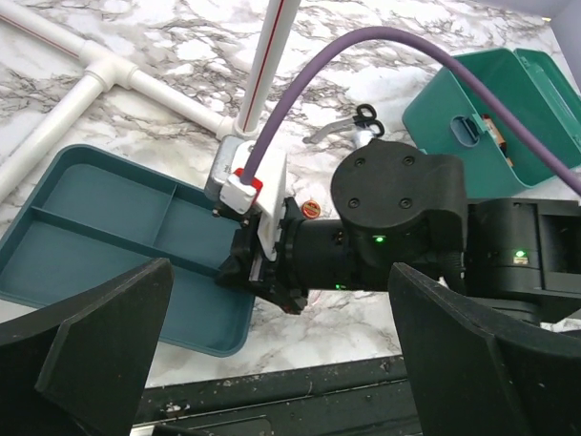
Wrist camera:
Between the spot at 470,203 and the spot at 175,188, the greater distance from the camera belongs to the spot at 175,188.
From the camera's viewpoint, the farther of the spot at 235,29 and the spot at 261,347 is the spot at 235,29.
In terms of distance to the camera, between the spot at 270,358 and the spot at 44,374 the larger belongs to the spot at 270,358.
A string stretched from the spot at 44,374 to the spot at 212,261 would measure 32.1 cm.
